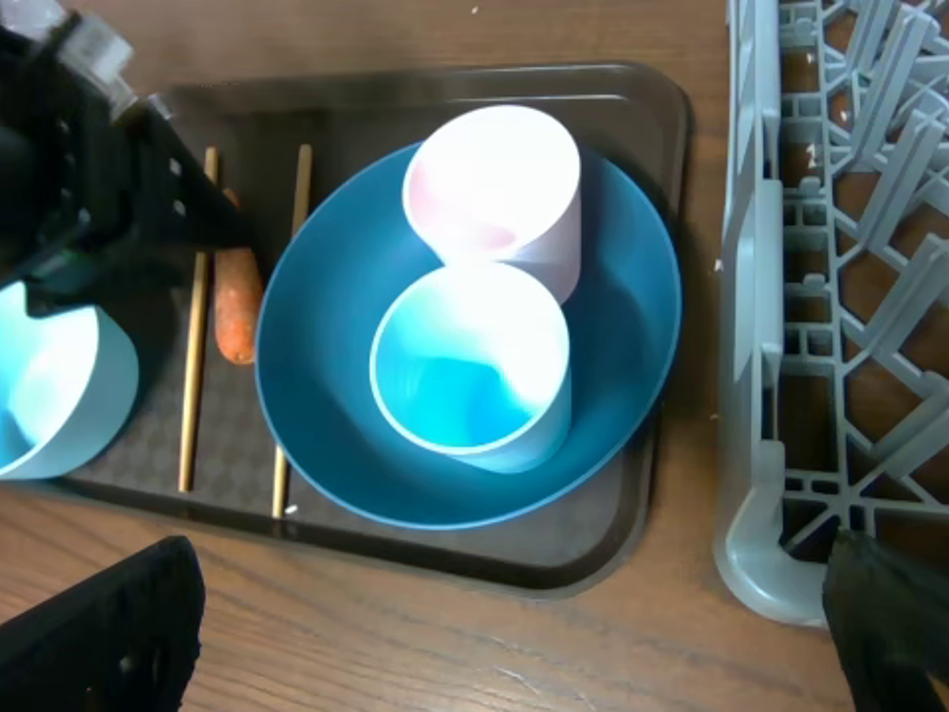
- Closer to the jaws, the round blue plate at (356,256) or is it the light blue cup at (32,378)?
- the round blue plate
- Say whether the arm needs to shift left or right to align with the grey lattice plastic rack at (870,226).
- right
- Please say whether the brown tray at (540,554) lies to the right of the robot's hand. True or false?
- true
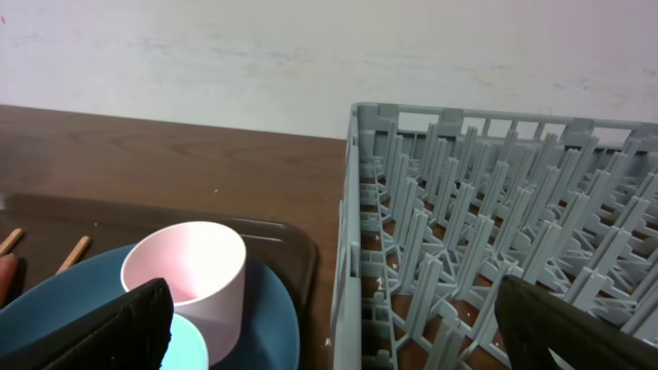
- Closer to the jaws, the plate at (85,287) or is it the brown tray at (56,220)?
- the plate
